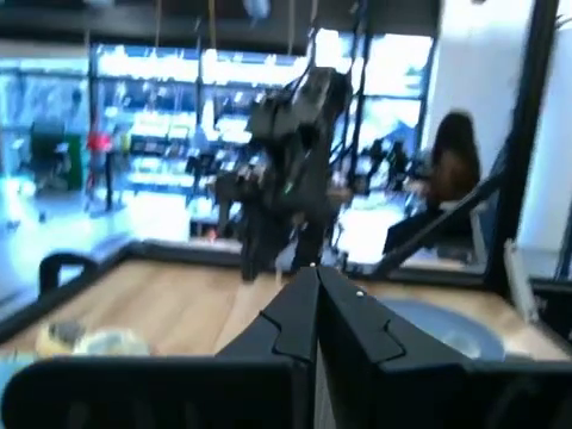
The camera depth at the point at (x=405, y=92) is 3.54 metres.
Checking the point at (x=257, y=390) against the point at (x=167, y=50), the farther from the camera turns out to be the point at (x=167, y=50).
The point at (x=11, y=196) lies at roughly 4.30 metres from the camera.
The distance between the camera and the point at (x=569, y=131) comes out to 3.08 metres.
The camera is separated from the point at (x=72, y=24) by 3.91 metres.
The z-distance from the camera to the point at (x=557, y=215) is 3.17 metres.
